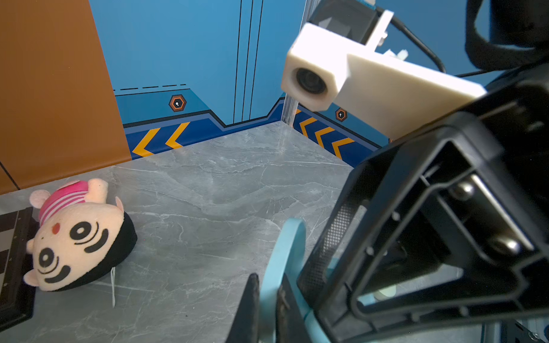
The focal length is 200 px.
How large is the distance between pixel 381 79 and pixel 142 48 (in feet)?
1.655

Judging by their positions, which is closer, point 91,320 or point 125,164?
point 91,320

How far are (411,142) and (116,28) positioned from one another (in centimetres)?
52.4

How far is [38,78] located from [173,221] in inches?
12.98

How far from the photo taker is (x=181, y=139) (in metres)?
0.594

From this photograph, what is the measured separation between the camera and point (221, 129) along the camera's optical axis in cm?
68.2

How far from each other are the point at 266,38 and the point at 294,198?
0.469m

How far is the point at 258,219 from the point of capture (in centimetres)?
43.6

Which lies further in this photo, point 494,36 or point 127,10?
point 127,10

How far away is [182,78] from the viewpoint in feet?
1.668

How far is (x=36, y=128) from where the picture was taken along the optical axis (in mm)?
366

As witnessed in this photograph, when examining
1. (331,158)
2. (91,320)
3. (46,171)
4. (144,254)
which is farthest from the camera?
(331,158)

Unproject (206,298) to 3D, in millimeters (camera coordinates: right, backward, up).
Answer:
(-106, -307, -182)

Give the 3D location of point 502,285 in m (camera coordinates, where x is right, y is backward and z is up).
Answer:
(0.077, -0.072, -0.036)

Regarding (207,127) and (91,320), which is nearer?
(91,320)

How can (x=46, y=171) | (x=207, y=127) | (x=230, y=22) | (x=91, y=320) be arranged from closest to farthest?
(x=91, y=320), (x=46, y=171), (x=230, y=22), (x=207, y=127)

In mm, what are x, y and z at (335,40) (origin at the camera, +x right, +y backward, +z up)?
(29, -97, 59)

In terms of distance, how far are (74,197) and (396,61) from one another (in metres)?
0.436

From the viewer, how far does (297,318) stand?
6.7 cm

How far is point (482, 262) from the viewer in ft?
0.249

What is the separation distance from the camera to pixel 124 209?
1.278 ft

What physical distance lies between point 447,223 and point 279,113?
819 mm

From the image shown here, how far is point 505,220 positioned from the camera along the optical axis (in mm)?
70
